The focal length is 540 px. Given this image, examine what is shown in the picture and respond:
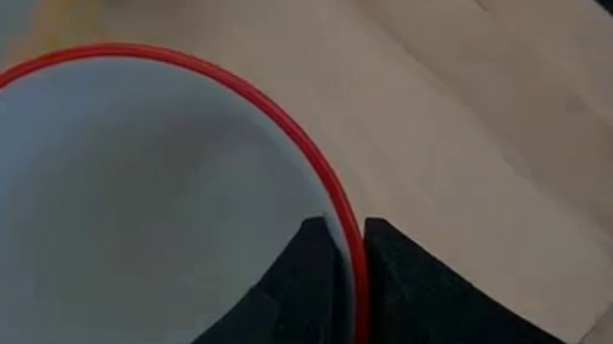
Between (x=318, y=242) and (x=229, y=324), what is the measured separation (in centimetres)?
3.0

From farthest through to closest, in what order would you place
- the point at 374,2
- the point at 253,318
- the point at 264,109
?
the point at 374,2, the point at 264,109, the point at 253,318

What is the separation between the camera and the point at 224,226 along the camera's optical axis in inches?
4.49

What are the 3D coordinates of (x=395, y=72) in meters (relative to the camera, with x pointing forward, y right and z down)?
(0.285, 0.047, -0.053)

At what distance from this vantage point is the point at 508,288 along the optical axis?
252mm

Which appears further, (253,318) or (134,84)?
(134,84)

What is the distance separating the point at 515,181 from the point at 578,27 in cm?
13.4

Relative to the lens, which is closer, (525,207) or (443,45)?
(525,207)

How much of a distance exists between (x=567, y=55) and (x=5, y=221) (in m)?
0.322

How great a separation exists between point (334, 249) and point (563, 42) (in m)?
0.300

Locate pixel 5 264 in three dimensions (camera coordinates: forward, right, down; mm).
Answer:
(106, -59, 18)

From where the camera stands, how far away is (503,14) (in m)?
0.338

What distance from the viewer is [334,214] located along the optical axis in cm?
9.4

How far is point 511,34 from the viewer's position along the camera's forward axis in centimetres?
33.3

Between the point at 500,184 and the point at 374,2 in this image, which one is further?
the point at 374,2

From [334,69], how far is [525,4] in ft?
0.469

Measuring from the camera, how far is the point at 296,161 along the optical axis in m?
0.100

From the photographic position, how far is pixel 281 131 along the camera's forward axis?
0.320ft

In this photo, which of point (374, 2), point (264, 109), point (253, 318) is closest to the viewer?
point (253, 318)

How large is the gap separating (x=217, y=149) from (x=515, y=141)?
0.249 metres

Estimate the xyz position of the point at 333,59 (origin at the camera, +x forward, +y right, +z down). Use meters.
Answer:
(0.290, 0.014, -0.061)

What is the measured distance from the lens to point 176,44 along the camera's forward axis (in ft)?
1.004

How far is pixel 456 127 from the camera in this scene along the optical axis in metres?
0.275
